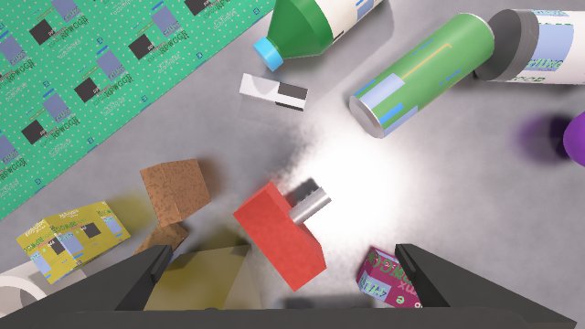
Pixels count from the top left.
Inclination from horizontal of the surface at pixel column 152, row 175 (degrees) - 0°
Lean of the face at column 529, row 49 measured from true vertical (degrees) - 67°
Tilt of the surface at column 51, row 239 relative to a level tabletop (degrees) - 1°
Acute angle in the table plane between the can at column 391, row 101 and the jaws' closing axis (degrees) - 38°
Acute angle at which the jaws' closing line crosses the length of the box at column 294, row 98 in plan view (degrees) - 14°
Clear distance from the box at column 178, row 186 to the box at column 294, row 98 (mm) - 86 mm
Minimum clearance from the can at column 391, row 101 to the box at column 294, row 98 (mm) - 43 mm
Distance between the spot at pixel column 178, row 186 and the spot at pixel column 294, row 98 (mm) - 140 mm
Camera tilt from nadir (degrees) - 4°
